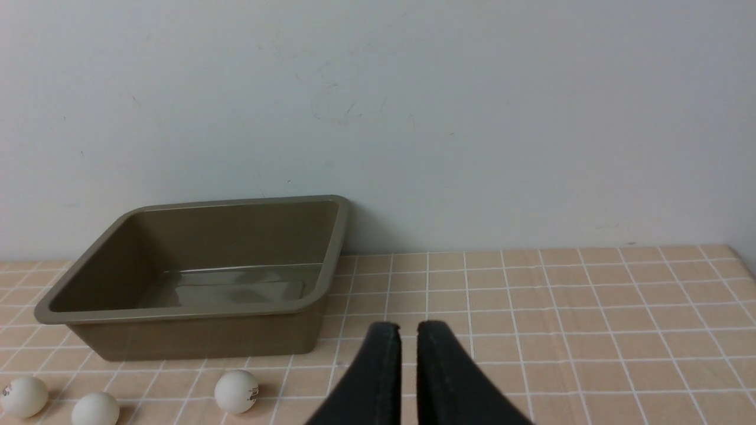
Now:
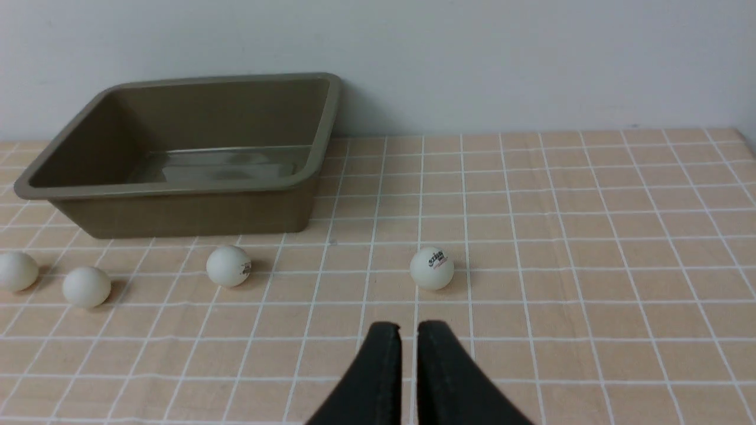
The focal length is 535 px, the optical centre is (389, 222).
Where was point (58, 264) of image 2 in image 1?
[67, 388]
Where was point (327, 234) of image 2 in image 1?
[334, 355]
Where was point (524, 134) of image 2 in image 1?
[524, 252]
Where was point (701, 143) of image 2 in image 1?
[697, 260]
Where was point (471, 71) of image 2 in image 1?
[471, 194]
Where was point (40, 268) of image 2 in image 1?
[50, 392]
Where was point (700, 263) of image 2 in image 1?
[706, 386]
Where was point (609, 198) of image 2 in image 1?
[612, 316]
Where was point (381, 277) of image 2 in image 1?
hidden
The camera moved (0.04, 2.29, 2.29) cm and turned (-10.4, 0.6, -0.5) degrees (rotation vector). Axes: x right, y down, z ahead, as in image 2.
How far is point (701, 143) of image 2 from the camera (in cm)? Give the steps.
Same point in image 1: (697, 260)
Lens distortion: small
Without the rotation = (697, 260) rotated by (10.4, -0.6, 0.5) degrees = (691, 165)
Disparity in y = 165 − 143 = 22 px
Pixels from centre = 165 − 222 = -57 px
Depth = (focal length × move down − pixels from centre × move ahead) / disparity = (535 × 2.29 − (-57) × 2.29) / 22 = (1225.15 − (-130.53)) / 22 = 1355.68 / 22 = 61.6 cm
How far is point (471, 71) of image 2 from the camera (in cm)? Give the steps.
Same point in image 1: (471, 194)
Lens distortion: small
Without the rotation = (471, 194) rotated by (10.4, -0.6, 0.5) degrees = (468, 95)
Disparity in y = 95 − 71 = 24 px
Pixels from centre = 95 − 222 = -127 px
Depth = (focal length × move down − pixels from centre × move ahead) / disparity = (535 × 2.29 − (-127) × 2.29) / 24 = (1225.15 − (-290.83)) / 24 = 1515.98 / 24 = 63.2 cm
